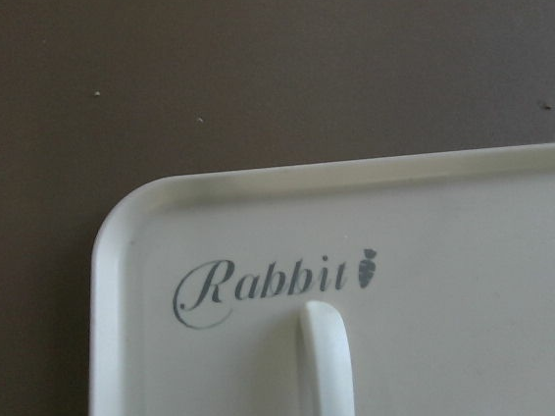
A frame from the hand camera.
Measured from the camera, the spot at (476,98) is 22.8 centimetres away.
In the real scene, the spot at (13,298) and the spot at (317,294) are separated by 12.7 centimetres, point to point.
Of the spot at (13,298) and the spot at (19,90), the camera is closer to the spot at (13,298).
Between the spot at (317,294) and the spot at (260,106), the lens is nearest to the spot at (317,294).
